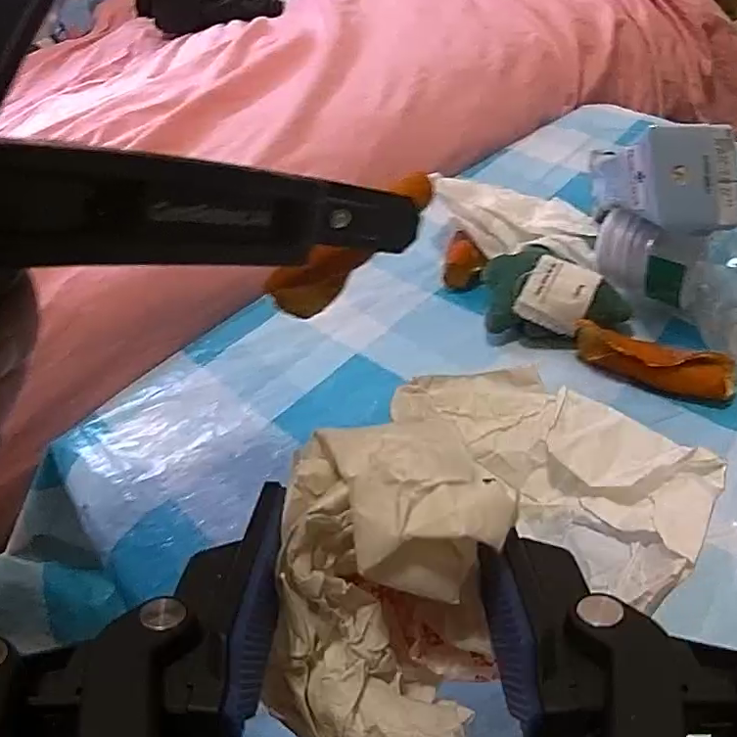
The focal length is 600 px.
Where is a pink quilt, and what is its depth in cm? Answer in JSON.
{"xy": [372, 81], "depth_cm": 44.1}
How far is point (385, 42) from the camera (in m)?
0.519
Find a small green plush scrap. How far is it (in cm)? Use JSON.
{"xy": [508, 272], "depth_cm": 28.3}
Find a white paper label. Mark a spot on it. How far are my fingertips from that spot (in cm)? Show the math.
Where the fingertips would meet: pixel (385, 519), depth ≈ 12.9 cm
White paper label: pixel (557, 294), depth ≈ 26.5 cm
Forward = object depth - fingertip depth = 26.5 - 12.9 = 13.6 cm
Right of the fingertips ≈ 7.9 cm
Down from the fingertips ≈ -6.3 cm
Total distance = sqrt(forward^2 + right^2 + down^2) = sqrt(13.6^2 + 7.9^2 + (-6.3)^2) = 16.9 cm
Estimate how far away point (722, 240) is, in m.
0.228
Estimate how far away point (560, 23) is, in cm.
52.3
